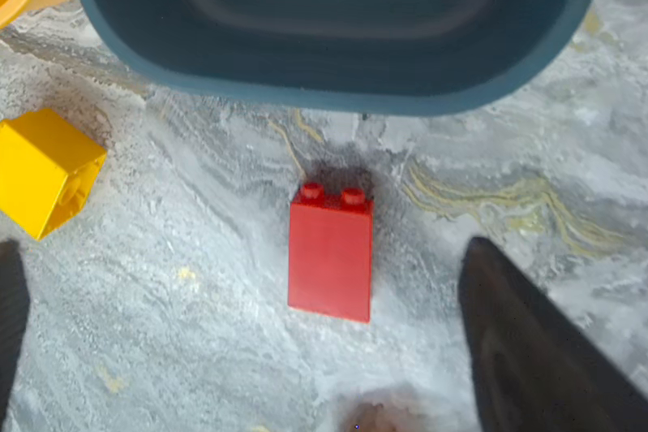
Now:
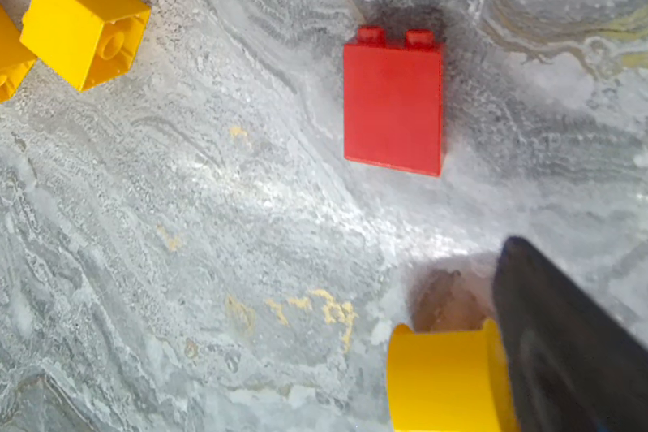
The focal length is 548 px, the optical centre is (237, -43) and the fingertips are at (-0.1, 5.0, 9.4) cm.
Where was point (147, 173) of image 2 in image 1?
[92, 313]
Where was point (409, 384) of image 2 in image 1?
out of view
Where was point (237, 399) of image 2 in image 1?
out of view
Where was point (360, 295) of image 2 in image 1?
[295, 429]
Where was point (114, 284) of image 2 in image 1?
[48, 429]
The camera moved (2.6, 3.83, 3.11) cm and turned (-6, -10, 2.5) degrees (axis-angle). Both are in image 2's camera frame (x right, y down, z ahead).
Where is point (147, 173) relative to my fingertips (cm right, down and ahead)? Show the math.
Same point in image 1: (92, 313)
Lens distortion: small
Without the rotation = (92, 313) rotated by (6, 10, -2.5) degrees = (209, 232)
Disparity in x = 209 - 147 = 62 px
Pixels from centre = 209 - 237 = -28 px
Depth = (focal length * move right - pixels from centre * move ahead) / disparity = (548 * 2.6 - (-28) * 3.11) / 62 = (1424.8 - (-87.08)) / 62 = 1511.88 / 62 = 24.4 cm
Right of the camera: about -4.0 cm
Down from the camera: about 9.0 cm
Offset = (right, down, depth) - fingertips = (-4.0, 9.0, 24.4) - (-0.1, 5.0, 9.4) = (-3.9, 4.0, 15.0) cm
Would the fingertips close on that exact spot? no
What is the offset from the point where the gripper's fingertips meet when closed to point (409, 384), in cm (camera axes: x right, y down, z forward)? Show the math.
Same point in image 1: out of view, so can't triangulate
Depth by eye: about 16.8 cm
Right of the camera: about 5.3 cm
Down from the camera: about 12.3 cm
Offset = (right, down, depth) - fingertips = (5.3, 12.3, 16.8) - (-0.1, 5.0, 9.4) = (5.4, 7.3, 7.4) cm
Would the fingertips close on that exact spot? no
